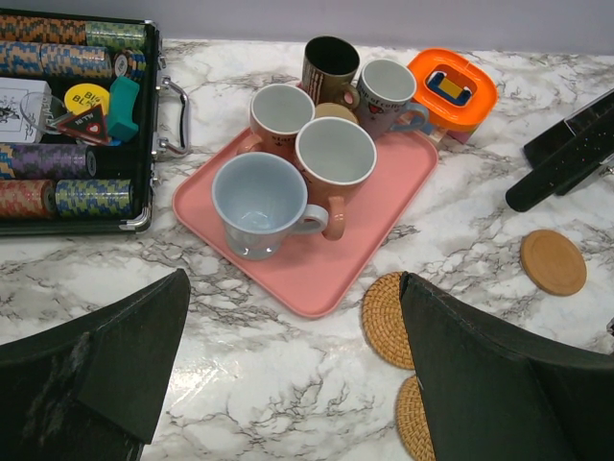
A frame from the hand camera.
[request] Tell me the along-axis distance from the gripper's tips to the pinkish-brown cup @ column 336, row 158. [centimeters]
[reply] approx. 23.6cm
[request] how far till the fingertips are even with the pink tray @ column 312, row 271
[centimeters]
[reply] approx. 15.7cm
[request] How far is the pale blue cup @ column 387, row 85 in front of your fingers, counting only the gripper's forward direction, in centimeters?
[reply] approx. 35.7cm
[request] Which way should I jog the tool to line it up with the pinkish-brown cup @ column 336, row 158, left or right?
[reply] right
